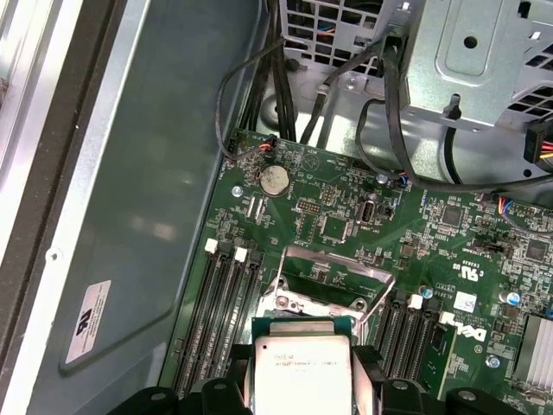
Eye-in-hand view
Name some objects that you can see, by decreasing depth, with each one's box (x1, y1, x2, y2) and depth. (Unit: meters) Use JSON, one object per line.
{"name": "black cable", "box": [444, 127, 462, 184], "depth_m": 0.238}
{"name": "black memory slot", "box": [173, 253, 218, 393], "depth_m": 0.235}
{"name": "black memory slot", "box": [209, 261, 245, 377], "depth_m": 0.235}
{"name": "black memory slot", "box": [188, 254, 232, 387], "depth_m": 0.234}
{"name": "black cable", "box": [215, 38, 286, 161], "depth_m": 0.232}
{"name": "green motherboard", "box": [160, 141, 553, 415], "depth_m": 0.228}
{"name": "black memory slot", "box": [373, 297, 392, 350], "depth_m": 0.226}
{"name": "black memory slot", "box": [379, 303, 406, 376], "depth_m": 0.225}
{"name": "black memory slot", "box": [390, 310, 422, 378], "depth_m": 0.224}
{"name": "black memory slot", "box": [405, 312, 436, 380], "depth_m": 0.223}
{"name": "black cable", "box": [300, 42, 381, 145], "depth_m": 0.205}
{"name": "black cable", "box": [355, 99, 400, 180], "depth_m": 0.190}
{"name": "black cable", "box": [382, 48, 553, 194], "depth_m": 0.171}

